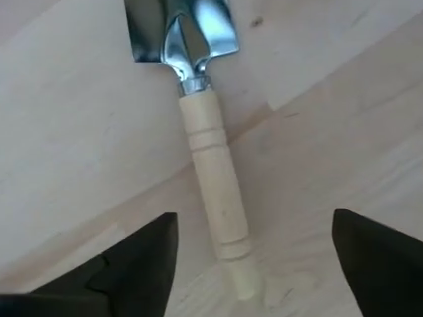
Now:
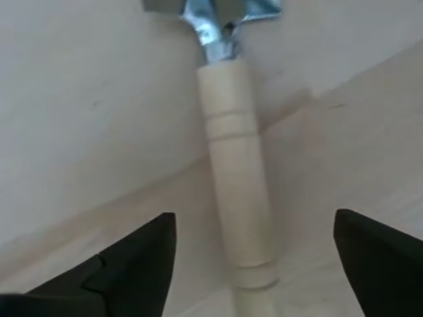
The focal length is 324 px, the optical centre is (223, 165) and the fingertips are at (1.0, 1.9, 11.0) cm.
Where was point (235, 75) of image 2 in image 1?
[206, 101]
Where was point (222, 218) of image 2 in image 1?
[210, 208]
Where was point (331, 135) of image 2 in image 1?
[292, 137]
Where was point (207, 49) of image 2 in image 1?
[183, 84]
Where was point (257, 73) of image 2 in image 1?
[226, 94]
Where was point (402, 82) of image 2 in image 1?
[344, 90]
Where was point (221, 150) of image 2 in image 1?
[201, 157]
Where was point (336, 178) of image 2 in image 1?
[300, 171]
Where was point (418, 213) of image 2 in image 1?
[372, 194]
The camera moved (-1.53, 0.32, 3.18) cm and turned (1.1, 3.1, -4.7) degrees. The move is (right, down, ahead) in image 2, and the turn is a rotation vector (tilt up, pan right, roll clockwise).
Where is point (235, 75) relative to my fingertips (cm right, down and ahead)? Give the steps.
Match in image 1: (206, 101)
Lens distortion: small
Without the rotation = (206, 101) rotated by (-1.1, -3.1, 4.7) degrees = (194, 105)
Shift in x = 194 − 235 = -41 px
Pixels from centre = 194 − 223 = -29 px
Depth = (focal length × move right − pixels from centre × move ahead) / shift = (324 × (-1.53) − (-29) × 3.18) / (-41) = (-495.72 − (-92.22)) / (-41) = -403.5 / (-41) = 9.8 cm
Right of the camera = (x − centre x) × depth / focal length = (235 − 223) × 9.8 / 324 = 0.4 cm
Down from the camera = (y − centre y) × depth / focal length = (75 − 165) × 9.8 / 324 = -2.7 cm
Offset = (right, down, depth) − fingertips = (0.4, -2.7, 9.8) − (1.0, 1.9, 11.0) = (-0.6, -4.6, -1.2) cm
Between the fingers? no
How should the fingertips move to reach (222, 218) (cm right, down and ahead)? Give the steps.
Match in image 1: (210, 208)
Lens distortion: small
Without the rotation = (210, 208) rotated by (-1.1, -3.1, 4.7) degrees = (189, 213)
Shift in x = 189 − 222 = -33 px
Pixels from centre = 189 − 223 = -34 px
Depth = (focal length × move right − pixels from centre × move ahead) / shift = (324 × (-1.53) − (-34) × 3.18) / (-33) = (-495.72 − (-108.12)) / (-33) = -387.6 / (-33) = 11.7 cm
Right of the camera = (x − centre x) × depth / focal length = (222 − 223) × 11.7 / 324 = 0.0 cm
Down from the camera = (y − centre y) × depth / focal length = (218 − 165) × 11.7 / 324 = 1.9 cm
Offset = (right, down, depth) − fingertips = (0.0, 1.9, 11.7) − (1.0, 1.9, 11.0) = (-1.0, 0.0, 0.7) cm
Between the fingers? maybe
